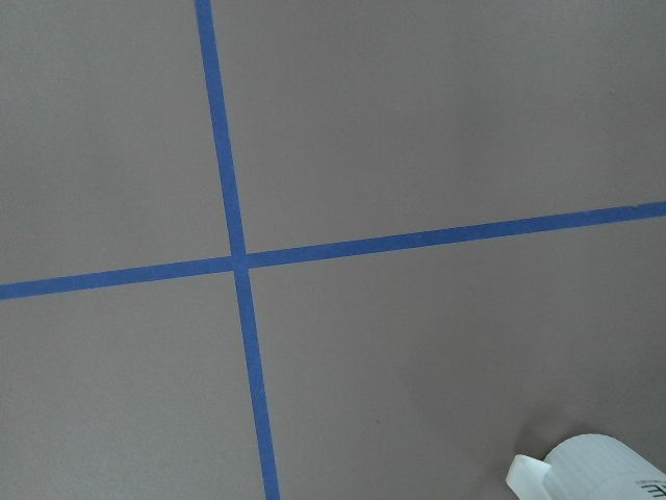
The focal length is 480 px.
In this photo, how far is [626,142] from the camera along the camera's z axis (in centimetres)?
31.7

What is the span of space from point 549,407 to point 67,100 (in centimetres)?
37.6

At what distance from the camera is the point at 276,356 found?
323 millimetres

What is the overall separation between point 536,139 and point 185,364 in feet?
0.898

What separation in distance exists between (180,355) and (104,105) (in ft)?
0.549

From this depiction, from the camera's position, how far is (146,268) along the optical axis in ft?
1.034

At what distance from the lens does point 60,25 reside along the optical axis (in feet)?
0.986

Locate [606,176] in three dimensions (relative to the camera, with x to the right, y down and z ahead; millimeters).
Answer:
(180, -50, 319)

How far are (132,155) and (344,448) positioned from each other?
0.238 meters

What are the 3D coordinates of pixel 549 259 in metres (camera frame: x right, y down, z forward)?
(0.144, 0.005, 0.322)

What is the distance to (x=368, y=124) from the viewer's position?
1.022 feet

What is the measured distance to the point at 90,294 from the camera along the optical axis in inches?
12.42

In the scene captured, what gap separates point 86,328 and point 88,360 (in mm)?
22

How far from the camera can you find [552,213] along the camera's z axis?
32.0 centimetres

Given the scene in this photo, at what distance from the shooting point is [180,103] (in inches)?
12.08

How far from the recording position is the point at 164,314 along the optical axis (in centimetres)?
31.8

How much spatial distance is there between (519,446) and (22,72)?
0.408m

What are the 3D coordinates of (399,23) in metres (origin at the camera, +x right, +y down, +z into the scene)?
(0.042, -0.145, 0.307)
